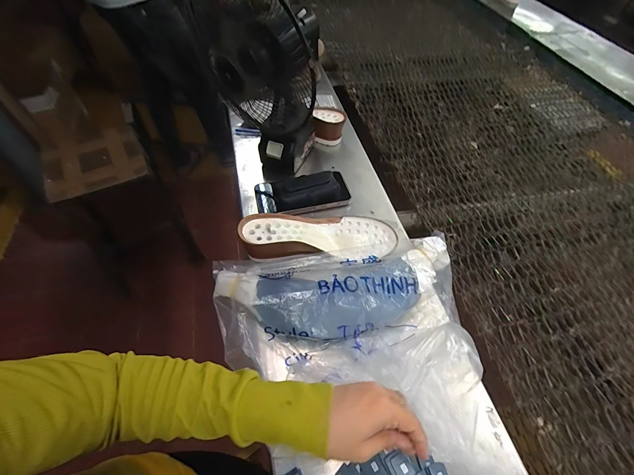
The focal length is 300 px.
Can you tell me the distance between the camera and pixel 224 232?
1757 millimetres

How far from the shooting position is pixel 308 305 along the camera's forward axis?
1.195 ft

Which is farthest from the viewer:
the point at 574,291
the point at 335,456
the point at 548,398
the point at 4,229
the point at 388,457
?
the point at 4,229

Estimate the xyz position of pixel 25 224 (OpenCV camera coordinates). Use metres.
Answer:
(-1.378, -0.059, 1.426)

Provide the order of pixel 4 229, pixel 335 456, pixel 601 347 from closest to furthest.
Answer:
pixel 335 456, pixel 601 347, pixel 4 229

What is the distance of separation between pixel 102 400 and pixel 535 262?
2.059ft

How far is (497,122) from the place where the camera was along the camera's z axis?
75.6cm

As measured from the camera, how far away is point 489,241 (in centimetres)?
53.6

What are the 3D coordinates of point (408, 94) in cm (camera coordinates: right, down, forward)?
(25.1, -39.3, 82.6)

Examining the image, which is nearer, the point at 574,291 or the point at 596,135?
the point at 574,291

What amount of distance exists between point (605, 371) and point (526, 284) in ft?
0.472

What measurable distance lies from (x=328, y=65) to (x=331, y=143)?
17.80 inches

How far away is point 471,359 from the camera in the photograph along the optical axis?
0.324 metres

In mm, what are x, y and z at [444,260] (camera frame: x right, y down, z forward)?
(187, 34, 443)

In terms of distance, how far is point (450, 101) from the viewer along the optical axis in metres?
0.809

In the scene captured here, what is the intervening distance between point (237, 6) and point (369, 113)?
35.9cm

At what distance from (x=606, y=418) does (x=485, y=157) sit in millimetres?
502

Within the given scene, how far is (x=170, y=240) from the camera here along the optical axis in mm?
1347

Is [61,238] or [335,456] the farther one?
[61,238]

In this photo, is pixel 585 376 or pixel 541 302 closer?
pixel 585 376

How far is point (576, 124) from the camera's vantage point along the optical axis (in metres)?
0.761

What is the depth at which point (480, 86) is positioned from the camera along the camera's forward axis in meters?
0.860

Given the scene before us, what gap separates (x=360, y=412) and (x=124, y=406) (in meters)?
0.217
